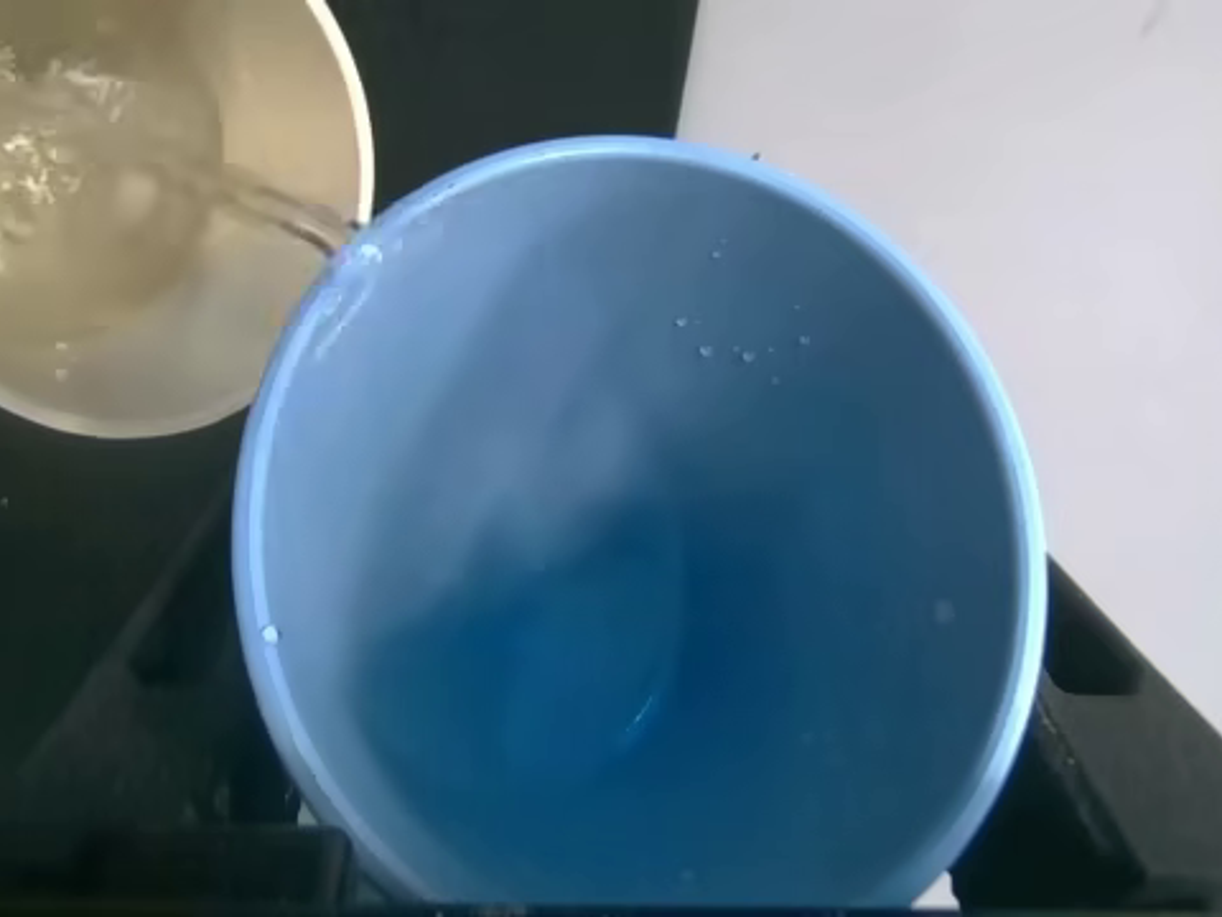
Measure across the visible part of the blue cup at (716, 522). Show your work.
True size ≈ 7.3 cm
Opposite edges: (232, 522), (1037, 522)
Apparent size = 1037 - 232 = 805 px
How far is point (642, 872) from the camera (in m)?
0.094
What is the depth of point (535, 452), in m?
0.119
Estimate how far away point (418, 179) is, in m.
0.297
